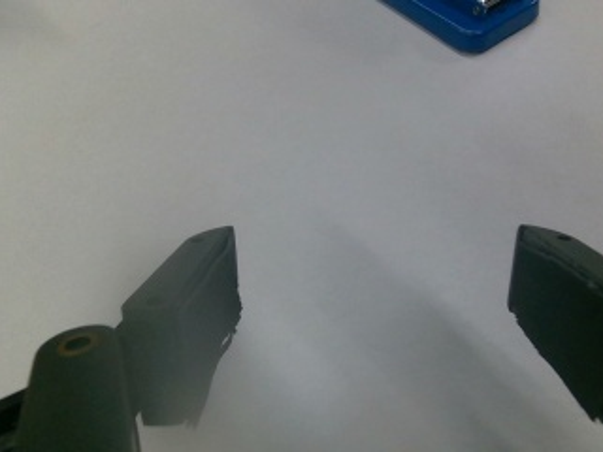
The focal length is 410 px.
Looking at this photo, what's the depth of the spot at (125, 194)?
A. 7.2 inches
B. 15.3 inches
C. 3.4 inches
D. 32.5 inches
A
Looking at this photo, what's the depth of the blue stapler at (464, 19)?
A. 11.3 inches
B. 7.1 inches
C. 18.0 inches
B
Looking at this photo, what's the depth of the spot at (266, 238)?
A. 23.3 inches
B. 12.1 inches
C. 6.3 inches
C
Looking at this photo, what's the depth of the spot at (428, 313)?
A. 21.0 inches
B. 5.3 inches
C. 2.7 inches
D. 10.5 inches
B
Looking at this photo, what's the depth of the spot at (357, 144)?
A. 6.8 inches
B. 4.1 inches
A
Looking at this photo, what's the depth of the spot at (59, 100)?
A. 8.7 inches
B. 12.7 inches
A
